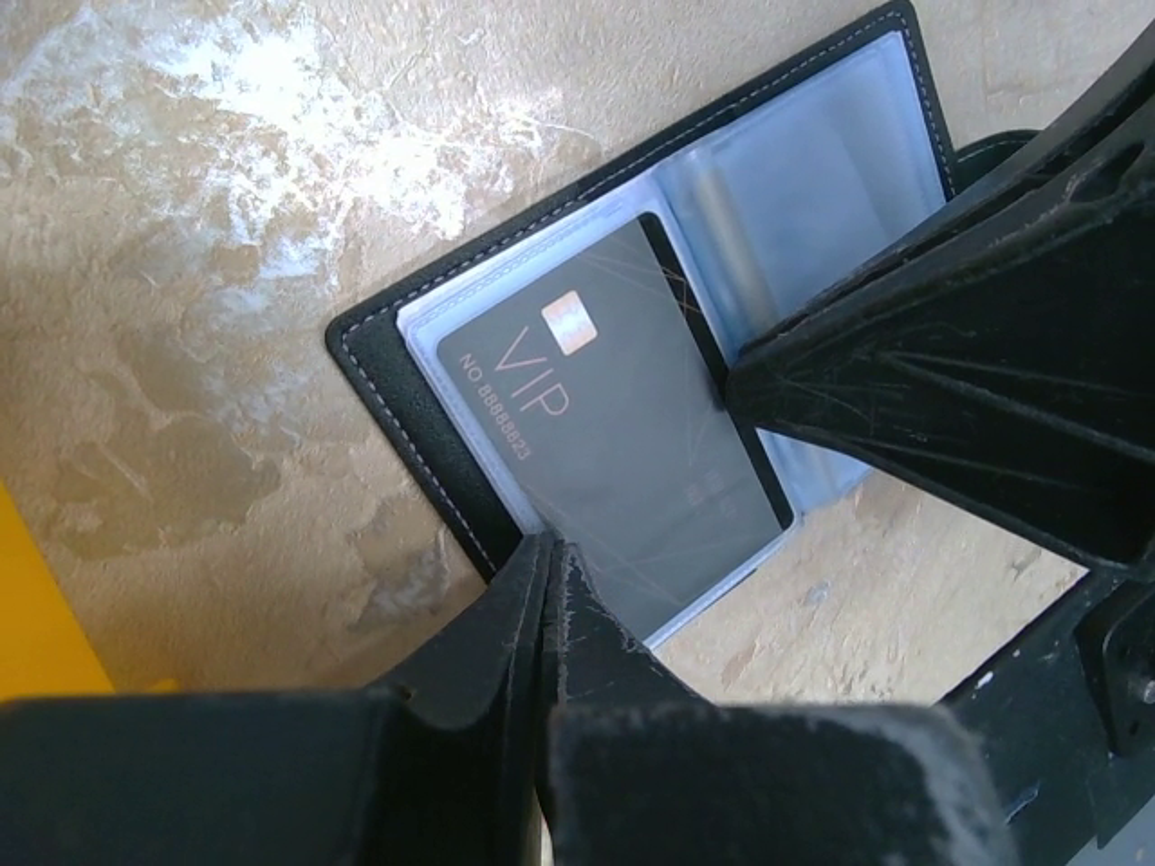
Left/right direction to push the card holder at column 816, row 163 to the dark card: left.
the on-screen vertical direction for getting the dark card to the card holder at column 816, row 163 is up
